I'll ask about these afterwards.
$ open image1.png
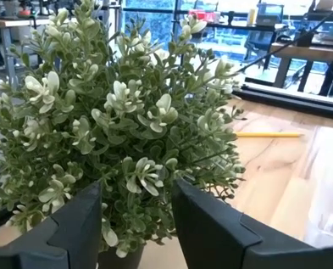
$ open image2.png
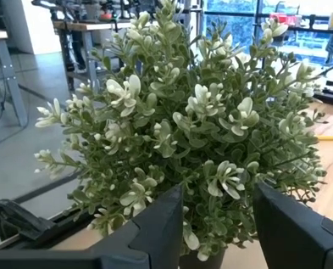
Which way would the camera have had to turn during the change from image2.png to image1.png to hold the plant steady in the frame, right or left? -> left
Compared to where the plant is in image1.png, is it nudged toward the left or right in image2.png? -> right
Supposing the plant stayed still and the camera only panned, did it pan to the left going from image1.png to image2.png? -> yes
